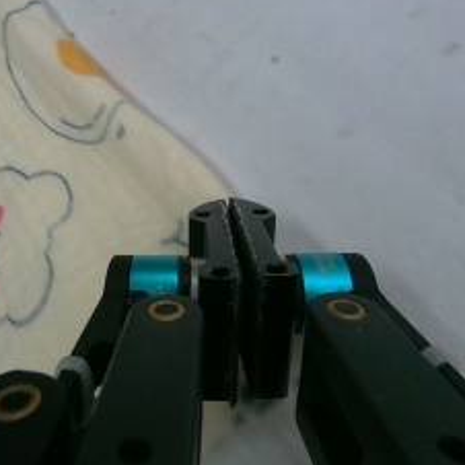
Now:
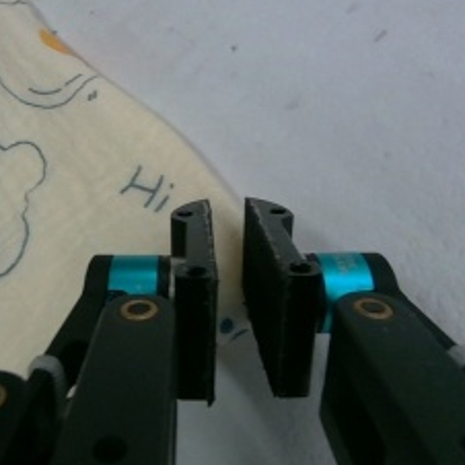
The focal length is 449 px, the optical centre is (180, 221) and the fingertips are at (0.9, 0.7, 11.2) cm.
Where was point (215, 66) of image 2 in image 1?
[253, 81]
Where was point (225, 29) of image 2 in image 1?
[264, 36]
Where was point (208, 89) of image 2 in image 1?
[247, 111]
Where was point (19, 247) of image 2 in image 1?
[43, 291]
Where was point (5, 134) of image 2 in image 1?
[28, 161]
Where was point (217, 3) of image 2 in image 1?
[254, 3]
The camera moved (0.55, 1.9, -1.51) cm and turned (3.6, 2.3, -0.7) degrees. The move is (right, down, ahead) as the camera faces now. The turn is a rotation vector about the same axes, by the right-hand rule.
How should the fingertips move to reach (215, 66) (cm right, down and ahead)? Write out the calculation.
In image 1: (253, 81)
Lens distortion: small
With the camera's turn undone = (253, 81) rotated by (-3.6, -2.3, 0.7) degrees = (235, 113)
Parallax in y = 113 - 66 = 47 px
Pixels from centre = 113 - 221 = -108 px
Depth = (focal length · move down - pixels from centre · move ahead) / parallax = (449 · 1.9 - (-108) · (-1.51)) / 47 = (853.1 - 163.08) / 47 = 690.02 / 47 = 14.7 cm
Right of the camera = (x - centre x) · depth / focal length = (215 - 180) · 14.7 / 449 = 1.1 cm
Down from the camera = (y - centre y) · depth / focal length = (66 - 221) · 14.7 / 449 = -5.1 cm
Offset = (right, down, depth) - fingertips = (1.1, -5.1, 14.7) - (0.9, 0.7, 11.2) = (0.2, -5.8, 3.5) cm
Between the fingers? no
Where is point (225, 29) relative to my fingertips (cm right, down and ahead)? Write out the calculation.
In image 1: (264, 36)
Lens distortion: small
With the camera's turn undone = (264, 36) rotated by (-3.6, -2.3, 0.7) degrees = (246, 70)
Parallax in y = 70 - 29 = 41 px
Pixels from centre = 70 - 221 = -151 px
Depth = (focal length · move down - pixels from centre · move ahead) / parallax = (449 · 1.9 - (-151) · (-1.51)) / 41 = (853.1 - 228.01) / 41 = 625.09 / 41 = 15.2 cm
Right of the camera = (x - centre x) · depth / focal length = (225 - 180) · 15.2 / 449 = 1.5 cm
Down from the camera = (y - centre y) · depth / focal length = (29 - 221) · 15.2 / 449 = -6.5 cm
Offset = (right, down, depth) - fingertips = (1.5, -6.5, 15.2) - (0.9, 0.7, 11.2) = (0.6, -7.2, 4.0) cm
Between the fingers? no
